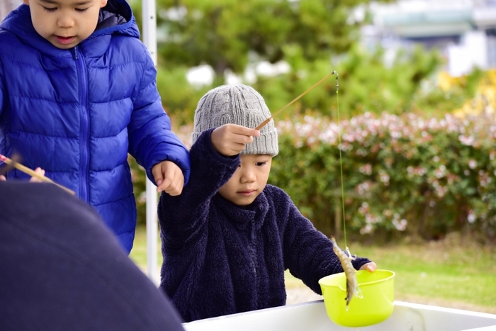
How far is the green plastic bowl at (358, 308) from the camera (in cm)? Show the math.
Opposite edges: (322, 294), (394, 294)
True span ≈ 13.2 cm
Apparent span = 394 - 322 = 72 px
Focal length ≈ 1230 px
Depth = focal length × true span / apparent span = 1230 × 13.2 / 72 = 225.5 cm
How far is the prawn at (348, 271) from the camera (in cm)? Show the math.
Opposite edges: (332, 236), (347, 310)
True span ≈ 13.6 cm
Apparent span = √((347 - 332)² + (310 - 236)²) = 76 px
Depth = focal length × true span / apparent span = 1230 × 13.6 / 76 = 220.1 cm
